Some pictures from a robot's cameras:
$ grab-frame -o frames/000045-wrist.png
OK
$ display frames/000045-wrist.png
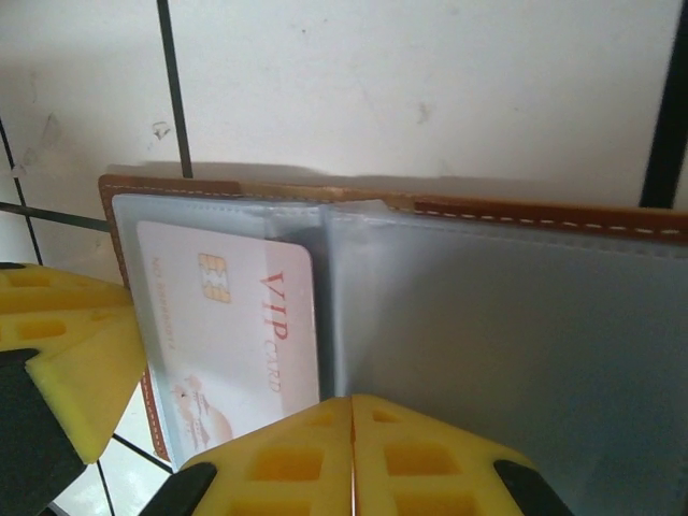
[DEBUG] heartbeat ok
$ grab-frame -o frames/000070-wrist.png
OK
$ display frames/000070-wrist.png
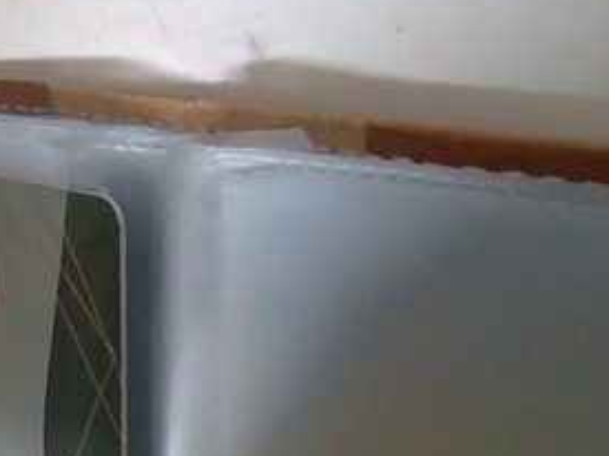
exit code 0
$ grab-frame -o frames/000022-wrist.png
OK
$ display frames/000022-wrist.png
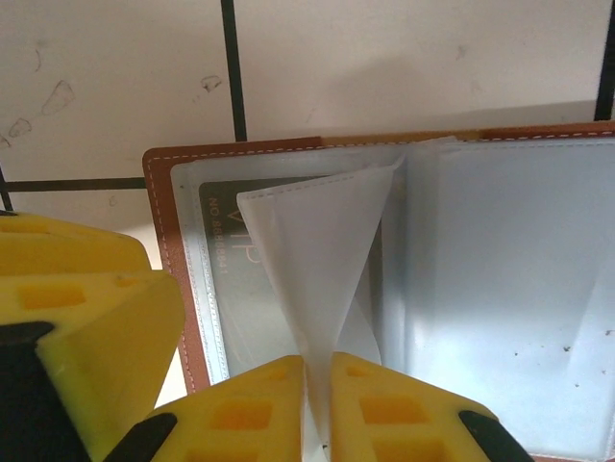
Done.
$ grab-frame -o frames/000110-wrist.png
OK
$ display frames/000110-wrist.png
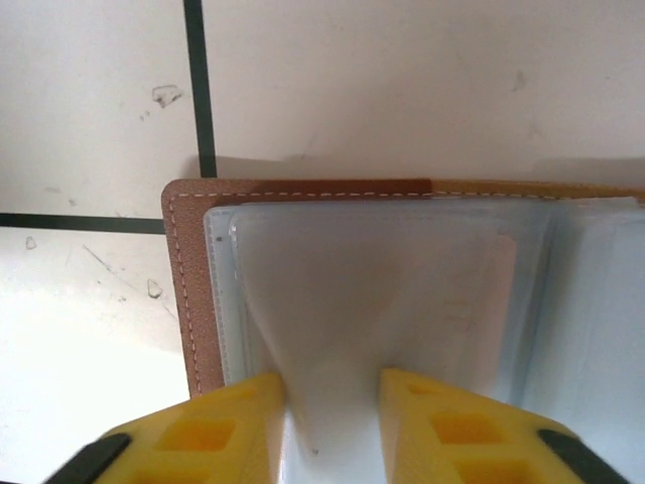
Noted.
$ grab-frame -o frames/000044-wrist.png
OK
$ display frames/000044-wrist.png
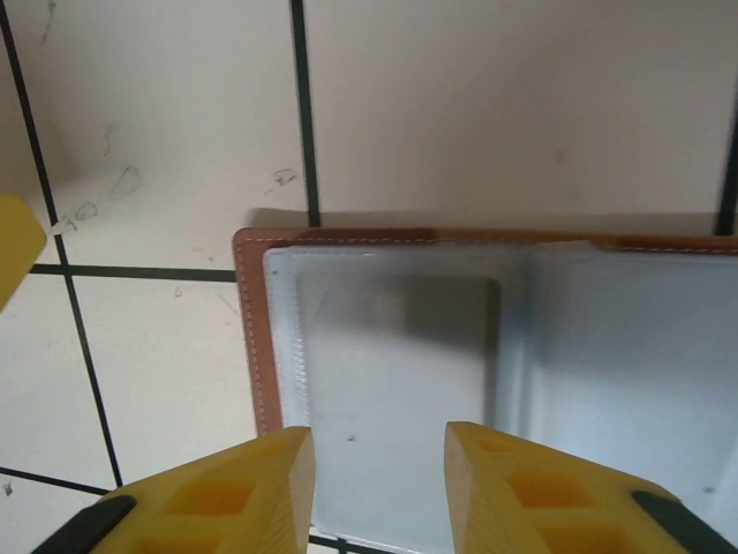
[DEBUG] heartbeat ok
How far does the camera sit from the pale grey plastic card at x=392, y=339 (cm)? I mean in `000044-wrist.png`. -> 12.4
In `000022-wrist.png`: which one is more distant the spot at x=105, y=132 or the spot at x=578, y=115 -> spot at x=105, y=132
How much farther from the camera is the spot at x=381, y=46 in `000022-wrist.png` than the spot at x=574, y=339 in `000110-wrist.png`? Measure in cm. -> 2.3
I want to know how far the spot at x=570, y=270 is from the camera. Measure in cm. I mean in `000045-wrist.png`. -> 6.1
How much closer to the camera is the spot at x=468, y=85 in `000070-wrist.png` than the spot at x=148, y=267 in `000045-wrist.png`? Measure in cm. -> 3.4
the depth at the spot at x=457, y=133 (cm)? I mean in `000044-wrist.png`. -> 11.2
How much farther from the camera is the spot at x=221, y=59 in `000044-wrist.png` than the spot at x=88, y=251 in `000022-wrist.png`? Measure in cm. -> 2.8
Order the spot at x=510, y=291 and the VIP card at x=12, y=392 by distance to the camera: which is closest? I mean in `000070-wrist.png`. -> spot at x=510, y=291
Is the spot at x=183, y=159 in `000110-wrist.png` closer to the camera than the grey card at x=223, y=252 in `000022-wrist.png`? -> Yes.
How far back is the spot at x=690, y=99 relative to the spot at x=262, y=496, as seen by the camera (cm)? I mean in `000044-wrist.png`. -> 3.3
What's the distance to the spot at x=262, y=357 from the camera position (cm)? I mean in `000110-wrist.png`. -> 9.0
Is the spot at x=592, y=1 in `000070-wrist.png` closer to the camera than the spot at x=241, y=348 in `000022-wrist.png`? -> Yes.
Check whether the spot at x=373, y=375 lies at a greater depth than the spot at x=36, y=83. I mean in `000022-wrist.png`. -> No.
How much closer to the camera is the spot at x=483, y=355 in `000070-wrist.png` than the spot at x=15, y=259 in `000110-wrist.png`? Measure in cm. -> 3.6
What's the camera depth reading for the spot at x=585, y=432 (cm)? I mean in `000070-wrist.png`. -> 6.7
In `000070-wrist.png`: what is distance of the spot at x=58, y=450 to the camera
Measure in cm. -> 9.7
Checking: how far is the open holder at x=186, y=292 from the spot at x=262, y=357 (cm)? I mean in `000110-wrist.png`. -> 2.4
